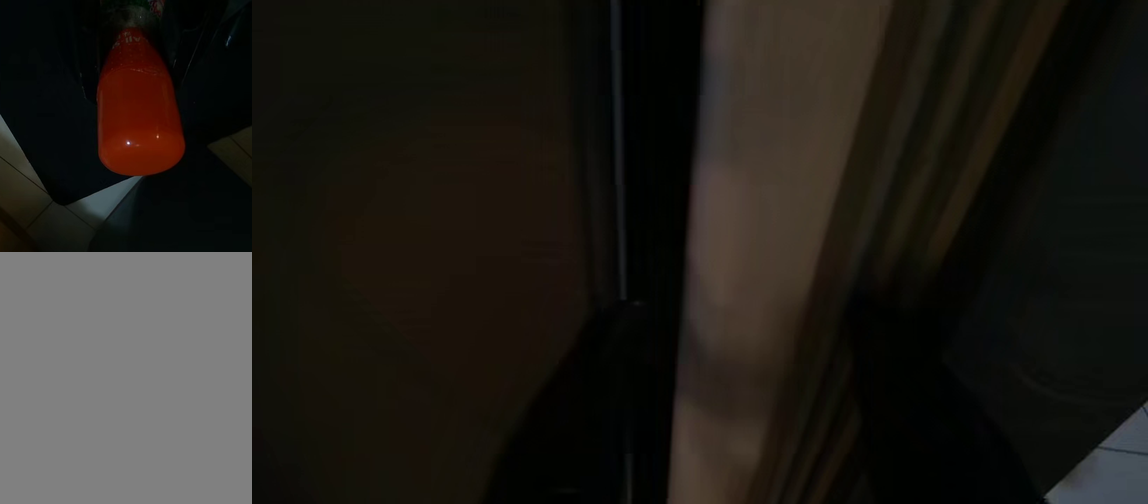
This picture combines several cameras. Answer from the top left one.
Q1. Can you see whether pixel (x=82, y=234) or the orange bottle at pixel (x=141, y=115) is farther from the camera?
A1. I think pixel (x=82, y=234).

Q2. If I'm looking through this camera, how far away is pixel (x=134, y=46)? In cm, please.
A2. Approximately 7.4 cm.

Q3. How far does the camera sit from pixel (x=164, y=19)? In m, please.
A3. It's 0.071 m away.

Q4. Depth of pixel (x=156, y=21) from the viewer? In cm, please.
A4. The camera is 8.4 cm from pixel (x=156, y=21).

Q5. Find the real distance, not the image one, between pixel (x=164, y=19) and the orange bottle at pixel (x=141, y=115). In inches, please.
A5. About 1.3 in, straight-line.

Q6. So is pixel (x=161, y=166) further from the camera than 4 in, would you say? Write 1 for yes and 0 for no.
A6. 0

